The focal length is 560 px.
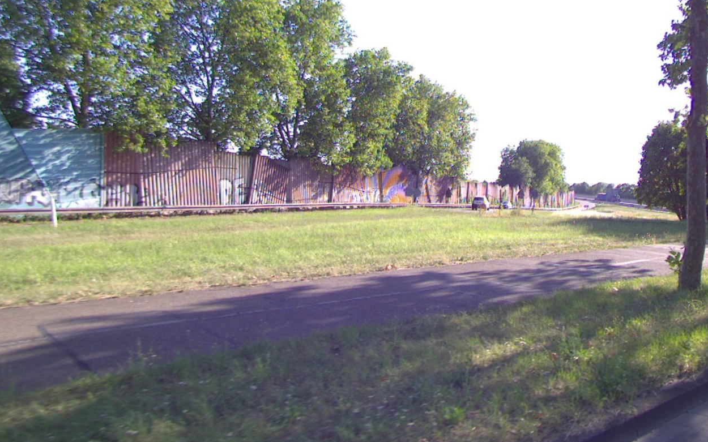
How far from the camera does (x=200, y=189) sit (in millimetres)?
39738

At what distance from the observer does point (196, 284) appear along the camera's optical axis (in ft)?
30.2

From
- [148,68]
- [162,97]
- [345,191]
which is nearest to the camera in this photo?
[148,68]

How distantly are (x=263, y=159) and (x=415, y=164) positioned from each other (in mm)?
31381

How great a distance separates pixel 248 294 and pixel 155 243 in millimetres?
8232

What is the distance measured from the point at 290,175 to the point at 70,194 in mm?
19470

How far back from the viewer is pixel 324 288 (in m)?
8.97

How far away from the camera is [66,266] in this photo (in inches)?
424

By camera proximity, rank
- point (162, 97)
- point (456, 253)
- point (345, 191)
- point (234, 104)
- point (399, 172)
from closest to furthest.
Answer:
point (456, 253) → point (162, 97) → point (234, 104) → point (345, 191) → point (399, 172)

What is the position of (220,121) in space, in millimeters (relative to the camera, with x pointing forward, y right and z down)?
(38528, -8768, -6373)

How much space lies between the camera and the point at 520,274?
34.7ft

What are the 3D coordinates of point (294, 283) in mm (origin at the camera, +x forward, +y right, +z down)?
(9374, -947, 975)

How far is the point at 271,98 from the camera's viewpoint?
43.5 metres

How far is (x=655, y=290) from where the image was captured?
7810 millimetres

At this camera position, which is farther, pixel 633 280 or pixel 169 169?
pixel 169 169

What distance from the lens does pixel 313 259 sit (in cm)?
1203

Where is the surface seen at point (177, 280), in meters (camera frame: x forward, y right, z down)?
(9.43, -2.79, 0.92)

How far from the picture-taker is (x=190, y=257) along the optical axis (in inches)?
524

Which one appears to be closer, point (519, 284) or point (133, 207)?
point (519, 284)

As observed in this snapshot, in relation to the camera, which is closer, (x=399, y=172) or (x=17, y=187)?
(x=17, y=187)

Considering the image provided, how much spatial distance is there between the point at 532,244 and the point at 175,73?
3321 centimetres

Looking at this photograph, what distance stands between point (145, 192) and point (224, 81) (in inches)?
388

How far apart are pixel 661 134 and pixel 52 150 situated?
72.3 meters
